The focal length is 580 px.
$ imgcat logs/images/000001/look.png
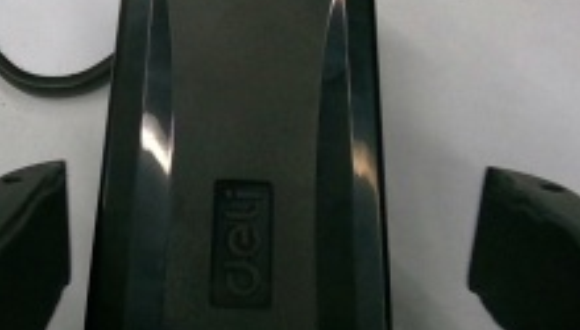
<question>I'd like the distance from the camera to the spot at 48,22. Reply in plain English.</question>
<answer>13.3 cm or so.</answer>
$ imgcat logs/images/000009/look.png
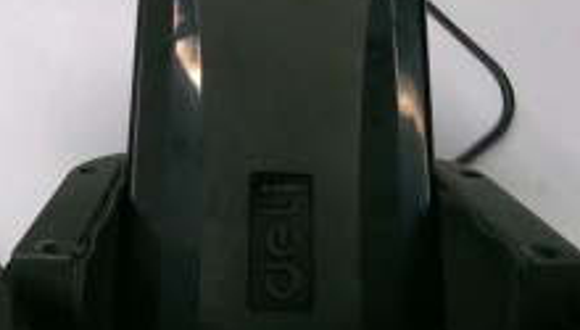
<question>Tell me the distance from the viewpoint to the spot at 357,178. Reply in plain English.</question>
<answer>Close to 8.0 cm.</answer>
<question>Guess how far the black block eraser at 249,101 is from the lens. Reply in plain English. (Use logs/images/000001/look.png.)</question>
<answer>10.1 cm from the camera.</answer>
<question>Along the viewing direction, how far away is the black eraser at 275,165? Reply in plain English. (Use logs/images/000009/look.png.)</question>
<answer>Close to 7.9 cm.</answer>
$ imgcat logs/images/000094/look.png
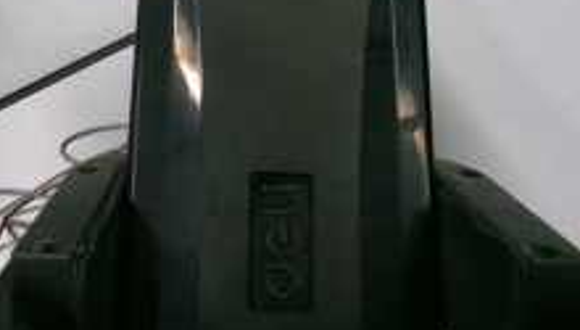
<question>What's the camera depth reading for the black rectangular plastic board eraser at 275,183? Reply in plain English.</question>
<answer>I'd say 7.8 cm.</answer>
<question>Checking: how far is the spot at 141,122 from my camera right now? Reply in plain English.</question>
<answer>It's roughly 7.8 cm from the lens.</answer>
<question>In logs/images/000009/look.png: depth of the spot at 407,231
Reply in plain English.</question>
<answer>Estimated at 8.1 cm.</answer>
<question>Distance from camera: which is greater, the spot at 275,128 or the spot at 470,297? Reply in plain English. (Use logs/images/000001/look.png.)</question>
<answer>The spot at 470,297 is the farther one.</answer>
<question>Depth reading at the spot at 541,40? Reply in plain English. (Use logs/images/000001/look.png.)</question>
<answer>It's roughly 14.8 cm from the lens.</answer>
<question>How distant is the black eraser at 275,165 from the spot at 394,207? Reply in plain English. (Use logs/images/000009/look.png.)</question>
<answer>About 1.7 cm apart.</answer>
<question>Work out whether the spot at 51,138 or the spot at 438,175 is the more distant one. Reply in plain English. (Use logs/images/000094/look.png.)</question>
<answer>The farther one is the spot at 51,138.</answer>
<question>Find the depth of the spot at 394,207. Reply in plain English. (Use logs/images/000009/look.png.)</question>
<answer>I'd say 8.1 cm.</answer>
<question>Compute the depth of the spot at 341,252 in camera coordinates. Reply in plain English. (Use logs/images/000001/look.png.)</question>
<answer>That's 9.4 cm.</answer>
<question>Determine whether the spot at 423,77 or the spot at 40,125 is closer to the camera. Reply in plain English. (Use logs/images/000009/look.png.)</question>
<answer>The spot at 423,77 is closer.</answer>
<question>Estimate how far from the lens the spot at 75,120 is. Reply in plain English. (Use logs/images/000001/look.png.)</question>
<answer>Its depth is about 12.8 cm.</answer>
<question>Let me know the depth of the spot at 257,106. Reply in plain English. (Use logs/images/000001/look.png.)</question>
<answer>Somewhere near 10.1 cm.</answer>
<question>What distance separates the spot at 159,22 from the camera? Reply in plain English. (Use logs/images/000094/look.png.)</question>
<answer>Looks like 8.0 cm.</answer>
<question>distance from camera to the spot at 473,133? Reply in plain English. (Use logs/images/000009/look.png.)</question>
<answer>18.2 cm, roughly.</answer>
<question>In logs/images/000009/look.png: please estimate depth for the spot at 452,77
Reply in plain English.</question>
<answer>The camera is 18.9 cm from the spot at 452,77.</answer>
